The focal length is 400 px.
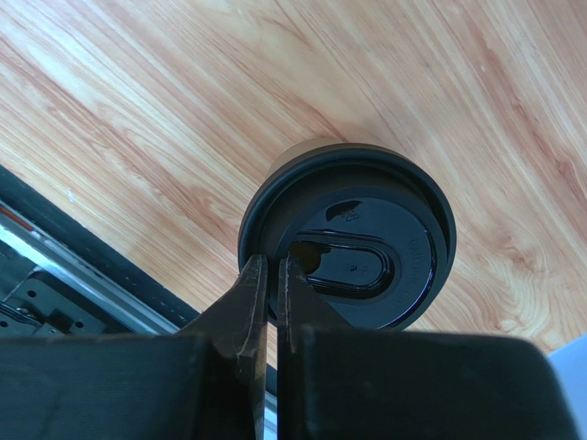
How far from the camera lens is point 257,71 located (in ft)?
0.74

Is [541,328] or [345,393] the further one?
[541,328]

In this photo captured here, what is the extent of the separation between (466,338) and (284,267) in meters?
0.09

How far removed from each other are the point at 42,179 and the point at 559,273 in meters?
0.37

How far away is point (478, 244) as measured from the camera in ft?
0.94

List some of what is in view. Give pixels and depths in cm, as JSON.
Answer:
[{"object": "black lid", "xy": [350, 234], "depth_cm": 14.9}]

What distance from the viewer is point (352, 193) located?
141 mm

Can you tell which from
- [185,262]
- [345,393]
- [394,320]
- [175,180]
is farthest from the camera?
[185,262]

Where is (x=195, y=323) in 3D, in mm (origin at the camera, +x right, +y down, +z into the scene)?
(-21, 22, 82)

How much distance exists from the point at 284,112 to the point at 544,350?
29.3 centimetres

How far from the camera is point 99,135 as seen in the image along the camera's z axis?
0.23 metres

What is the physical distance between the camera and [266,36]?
21.6 cm

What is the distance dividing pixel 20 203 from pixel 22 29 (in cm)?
11.8

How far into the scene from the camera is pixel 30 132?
0.759ft

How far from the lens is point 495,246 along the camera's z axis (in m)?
0.29

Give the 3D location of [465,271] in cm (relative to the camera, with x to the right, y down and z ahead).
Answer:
(12.5, 3.7, 29.6)

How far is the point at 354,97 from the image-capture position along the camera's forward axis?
23.4cm

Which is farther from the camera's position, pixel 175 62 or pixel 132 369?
pixel 175 62
